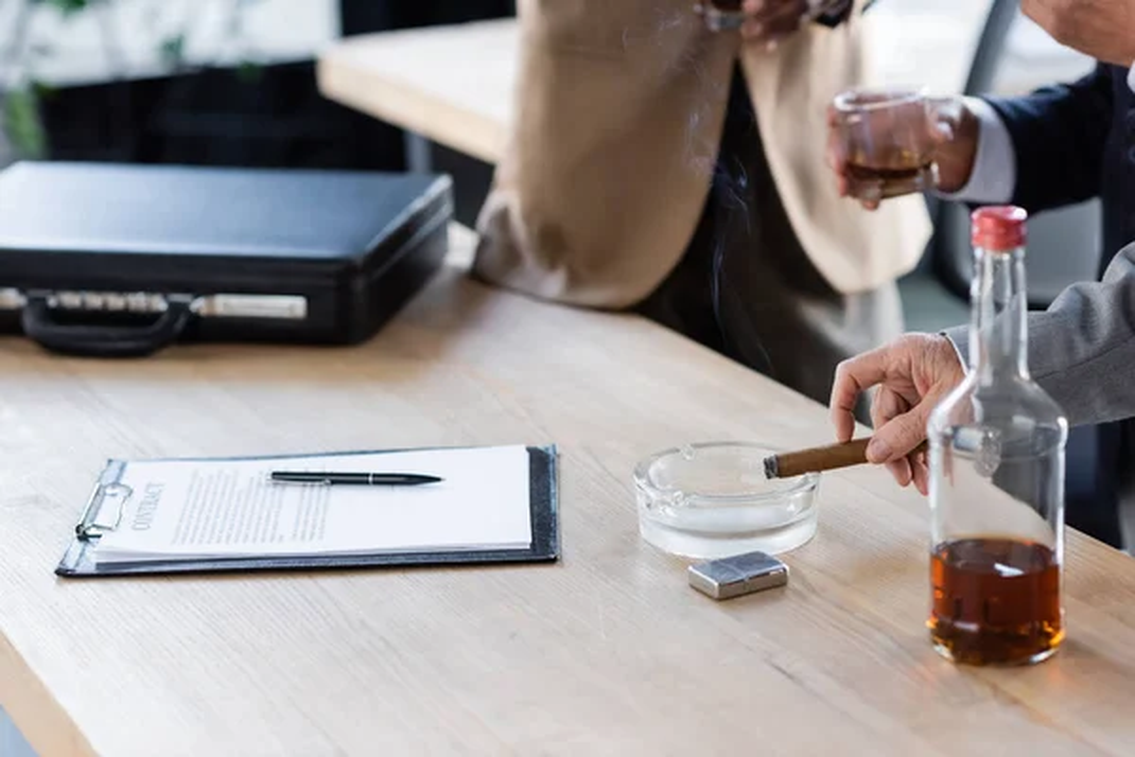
**please estimate depth for the white contract document
Use m. Digits only.**
1.74

**what depth is the spot at pixel [863, 602] at
Use m. Digits only.**
1.59

**distance from camera to the glass ashtray (m)? Digits only.**
1.65

